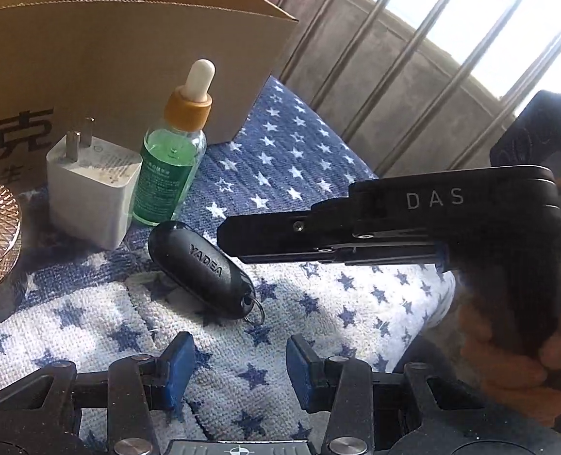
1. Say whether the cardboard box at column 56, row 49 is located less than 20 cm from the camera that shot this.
Yes.
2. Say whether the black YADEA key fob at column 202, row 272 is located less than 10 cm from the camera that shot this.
No.
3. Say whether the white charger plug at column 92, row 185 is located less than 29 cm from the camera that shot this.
Yes.
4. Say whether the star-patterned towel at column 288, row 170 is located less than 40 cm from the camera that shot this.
Yes.
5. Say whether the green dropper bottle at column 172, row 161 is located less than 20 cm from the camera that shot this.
Yes.
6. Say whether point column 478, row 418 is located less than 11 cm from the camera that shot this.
Yes.
